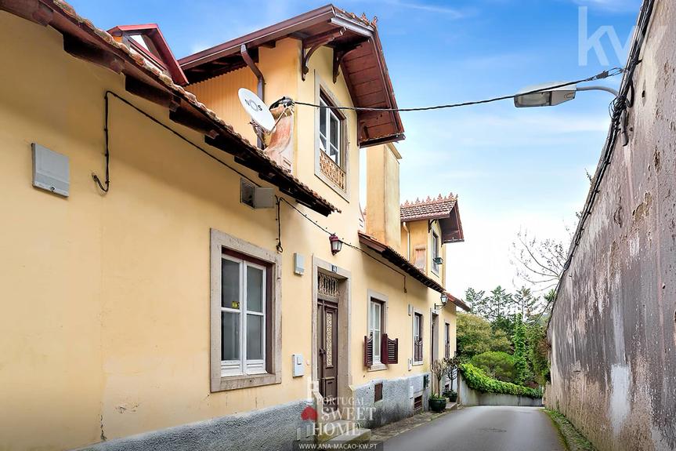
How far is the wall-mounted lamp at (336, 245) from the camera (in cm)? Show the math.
Edge pixels: (332, 233), (336, 254)
Real size ≈ 38.0 cm
Size in the image = sqrt((336 - 332)^2 + (254 - 233)^2) = 21 px
Focal length ≈ 540 px
Distance from the camera = focal length * real size / size in the image = 540 * 38.0 / 21 = 977.1 cm
